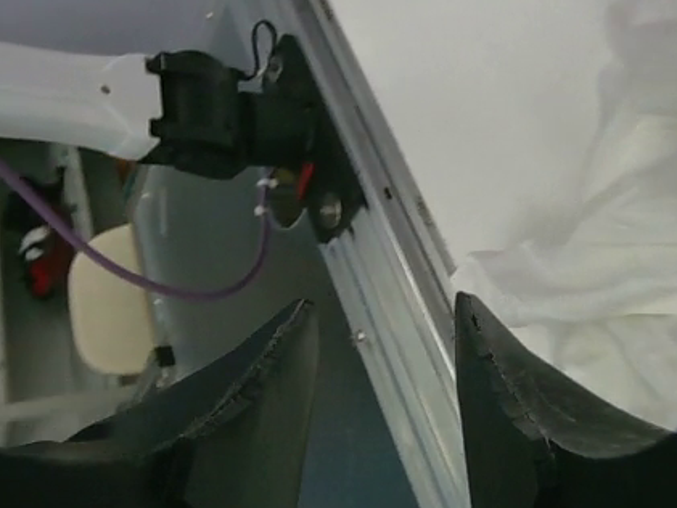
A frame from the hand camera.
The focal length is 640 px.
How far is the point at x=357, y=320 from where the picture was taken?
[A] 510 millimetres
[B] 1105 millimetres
[A]
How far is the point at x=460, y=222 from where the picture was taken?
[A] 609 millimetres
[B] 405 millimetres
[B]
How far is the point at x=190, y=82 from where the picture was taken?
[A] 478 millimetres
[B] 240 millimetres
[A]
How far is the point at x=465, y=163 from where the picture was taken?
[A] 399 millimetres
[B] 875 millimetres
[A]
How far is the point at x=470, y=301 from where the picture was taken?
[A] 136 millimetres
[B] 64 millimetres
[A]
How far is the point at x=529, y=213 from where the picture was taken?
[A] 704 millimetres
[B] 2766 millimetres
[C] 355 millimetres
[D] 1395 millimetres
[C]
